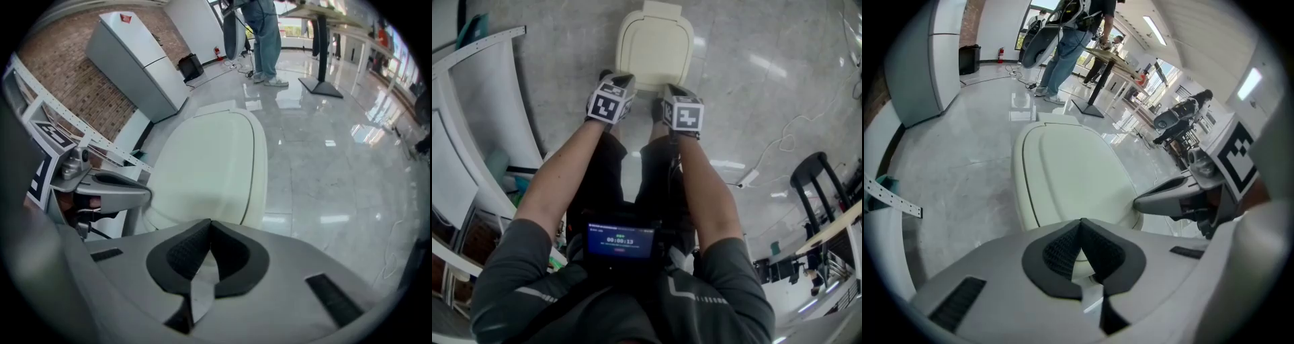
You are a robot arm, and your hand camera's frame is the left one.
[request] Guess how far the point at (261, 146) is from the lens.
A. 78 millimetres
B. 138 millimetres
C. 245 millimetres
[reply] B
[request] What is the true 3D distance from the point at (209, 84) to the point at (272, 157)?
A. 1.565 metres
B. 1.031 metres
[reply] A
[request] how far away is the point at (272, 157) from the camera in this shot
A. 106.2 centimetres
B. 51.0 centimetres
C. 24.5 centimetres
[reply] B
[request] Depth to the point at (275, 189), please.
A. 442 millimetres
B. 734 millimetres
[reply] A
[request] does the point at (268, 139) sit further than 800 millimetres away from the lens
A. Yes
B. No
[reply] B
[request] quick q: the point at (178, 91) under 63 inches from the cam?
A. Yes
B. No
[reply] A
